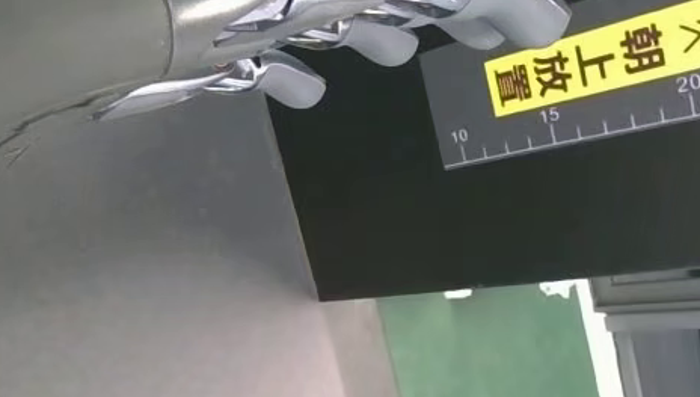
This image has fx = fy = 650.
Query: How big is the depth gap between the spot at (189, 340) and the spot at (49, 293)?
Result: 3.7 centimeters
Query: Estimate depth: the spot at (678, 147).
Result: 18.9 centimeters
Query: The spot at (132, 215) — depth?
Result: 23.1 centimeters
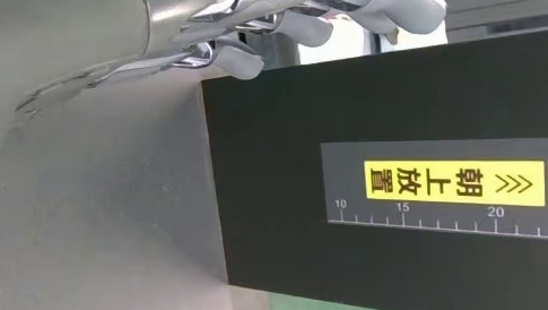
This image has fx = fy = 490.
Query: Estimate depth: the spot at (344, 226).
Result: 25.3 centimeters
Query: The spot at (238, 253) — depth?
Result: 30.3 centimeters
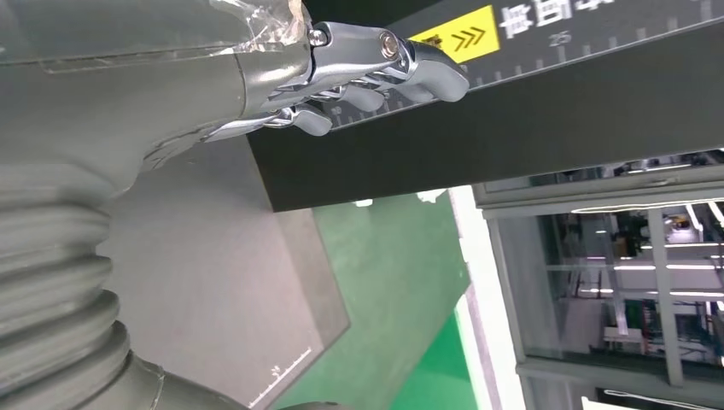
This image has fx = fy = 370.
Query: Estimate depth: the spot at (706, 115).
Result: 12.8 centimeters
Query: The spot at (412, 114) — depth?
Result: 19.2 centimeters
